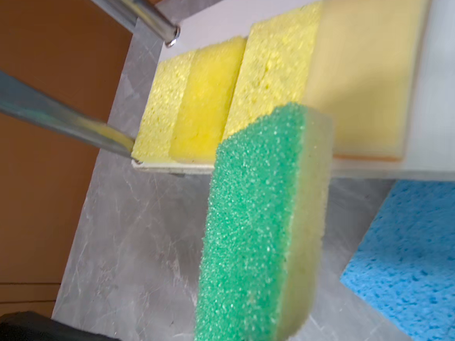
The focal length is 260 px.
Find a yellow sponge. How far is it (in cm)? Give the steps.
Position in the image: (212, 80)
Opposite edges: (190, 162), (221, 43)
Size in the image = sqrt((221 - 190)**2 + (162 - 43)**2) = 123 px
Physical size ~ 11.6 cm
Distance from the camera = focal length * physical size / size in the image = 260 * 11.6 / 123 = 24.5 cm
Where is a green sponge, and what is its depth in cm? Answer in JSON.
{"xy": [271, 173], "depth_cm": 9.1}
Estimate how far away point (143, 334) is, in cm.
36.0
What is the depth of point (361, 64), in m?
0.170
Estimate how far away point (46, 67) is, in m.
0.525
